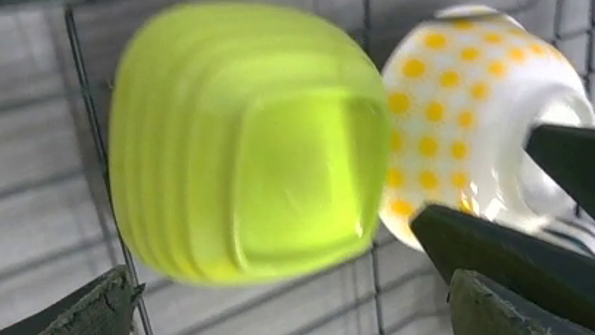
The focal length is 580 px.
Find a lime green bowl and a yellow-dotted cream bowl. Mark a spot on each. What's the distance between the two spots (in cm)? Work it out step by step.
Lime green bowl: at (251, 119), depth ~ 16.5 cm
Yellow-dotted cream bowl: at (470, 80), depth ~ 23.3 cm
Offset in the image plane ~ 8.6 cm
Depth offset = 23.3 - 16.5 = 6.8 cm
Straight-line distance = sqrt(offset in the image plane**2 + depth offset**2) = sqrt(8.6**2 + 6.8**2) = 11.0 cm
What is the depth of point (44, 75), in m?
0.198
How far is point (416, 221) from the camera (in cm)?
19.4
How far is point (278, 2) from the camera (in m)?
0.238
